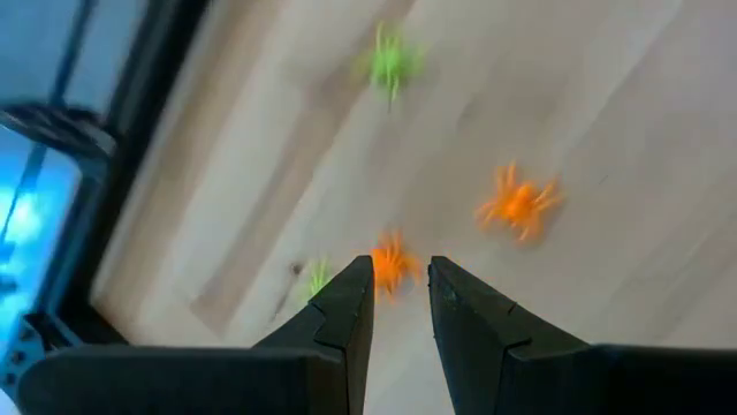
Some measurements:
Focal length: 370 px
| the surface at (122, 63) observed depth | 0.186m |
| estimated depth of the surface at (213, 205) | 0.200m |
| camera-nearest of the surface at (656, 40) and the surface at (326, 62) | the surface at (656, 40) |
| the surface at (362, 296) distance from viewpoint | 0.078m |
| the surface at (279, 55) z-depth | 0.178m |
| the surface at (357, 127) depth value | 0.170m |
